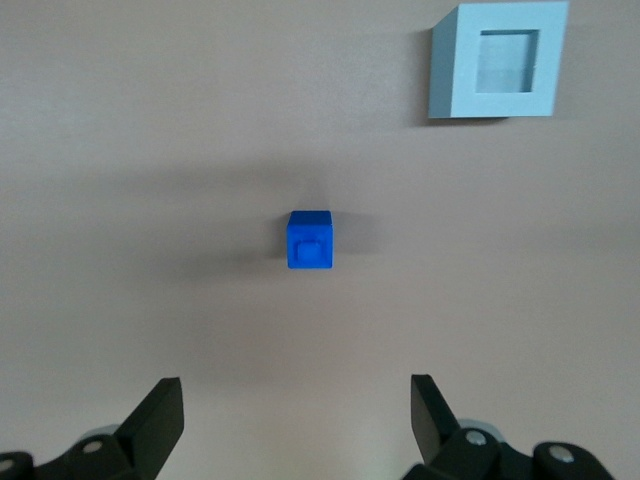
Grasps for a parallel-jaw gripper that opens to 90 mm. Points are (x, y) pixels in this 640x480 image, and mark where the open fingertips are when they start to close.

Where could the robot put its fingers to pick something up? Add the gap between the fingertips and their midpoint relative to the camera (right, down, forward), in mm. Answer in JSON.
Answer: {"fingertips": [[279, 240], [342, 240]], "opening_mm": 65, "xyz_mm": [-14, 0, 403]}

